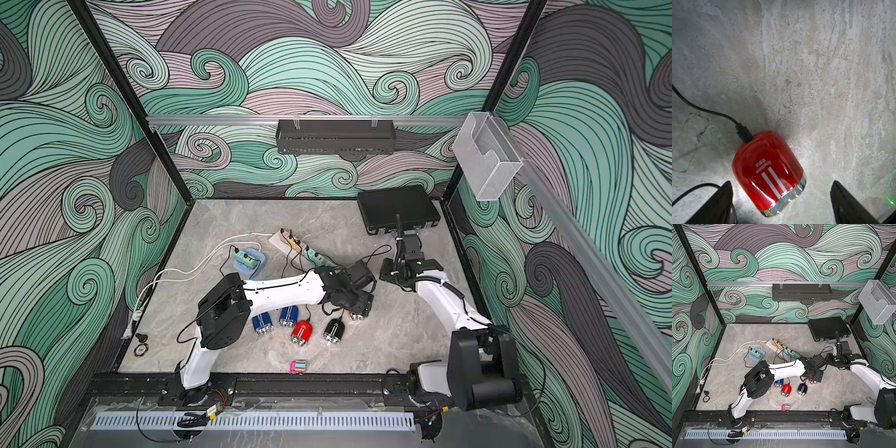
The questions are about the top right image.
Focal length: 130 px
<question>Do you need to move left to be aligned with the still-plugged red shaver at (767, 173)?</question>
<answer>Yes</answer>
